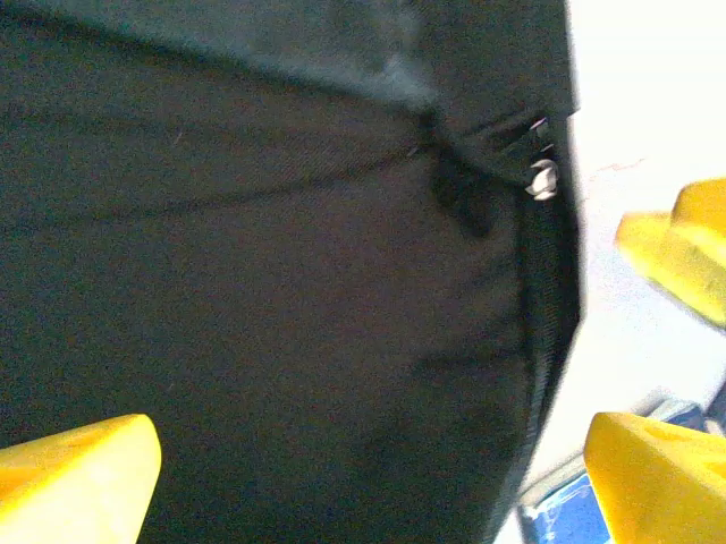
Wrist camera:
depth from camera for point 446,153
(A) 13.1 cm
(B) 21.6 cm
(B)
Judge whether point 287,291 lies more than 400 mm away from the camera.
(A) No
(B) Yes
(A)
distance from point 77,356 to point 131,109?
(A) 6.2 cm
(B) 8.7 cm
(B)
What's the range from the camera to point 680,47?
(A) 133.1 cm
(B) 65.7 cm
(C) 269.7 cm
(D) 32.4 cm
(D)
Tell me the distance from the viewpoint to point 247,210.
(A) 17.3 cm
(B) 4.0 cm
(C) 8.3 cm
(A)
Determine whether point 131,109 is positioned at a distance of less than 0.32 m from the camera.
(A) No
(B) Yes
(B)
